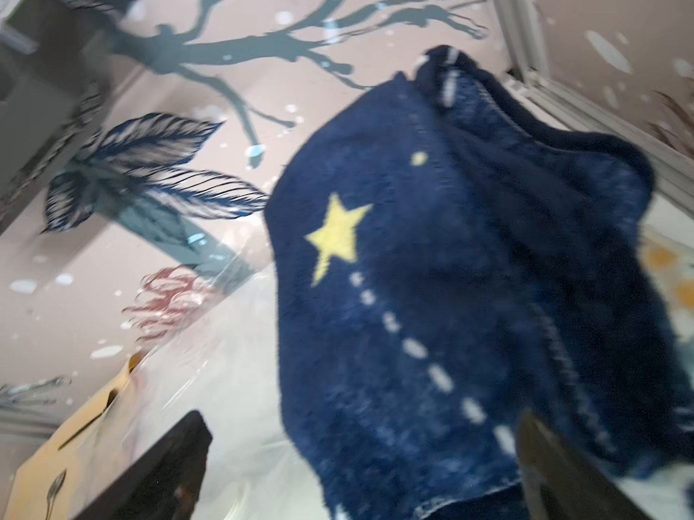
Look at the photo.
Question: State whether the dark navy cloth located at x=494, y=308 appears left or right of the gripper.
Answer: Right

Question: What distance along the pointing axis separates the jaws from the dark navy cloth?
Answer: 2.9 inches

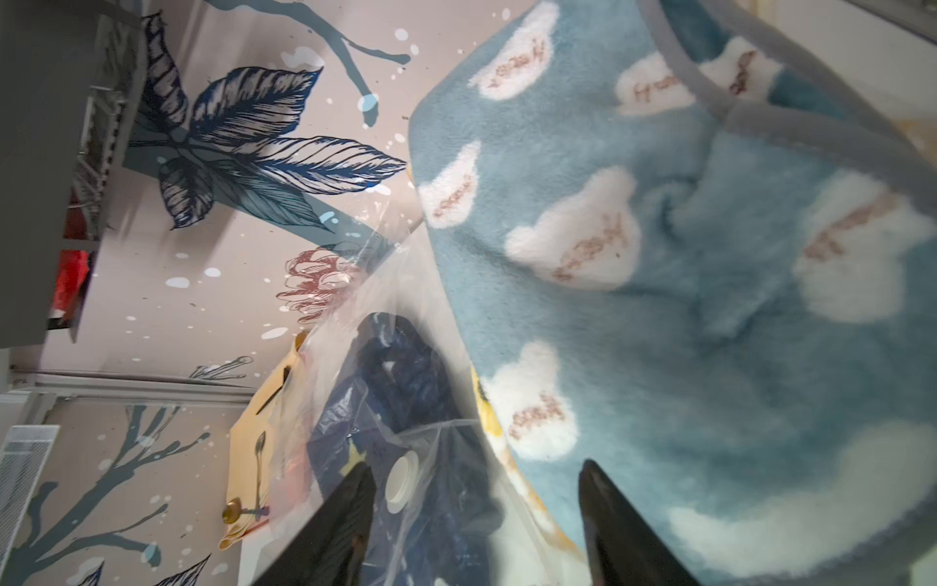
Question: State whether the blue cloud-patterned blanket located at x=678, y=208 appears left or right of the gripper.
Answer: Right

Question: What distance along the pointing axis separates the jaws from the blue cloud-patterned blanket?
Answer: 3.0 inches

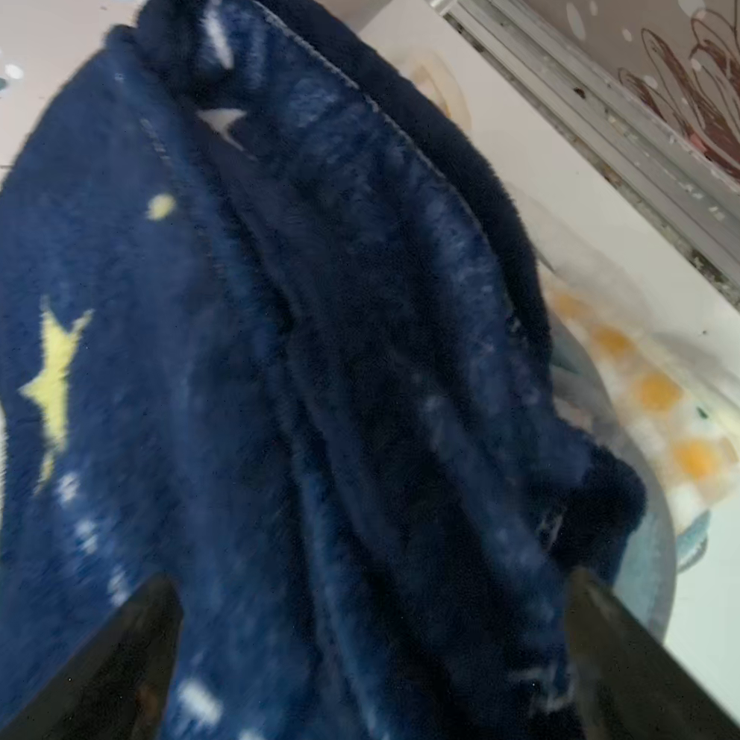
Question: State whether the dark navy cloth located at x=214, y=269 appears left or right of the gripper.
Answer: Left

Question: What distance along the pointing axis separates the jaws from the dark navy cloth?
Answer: 3.8 inches

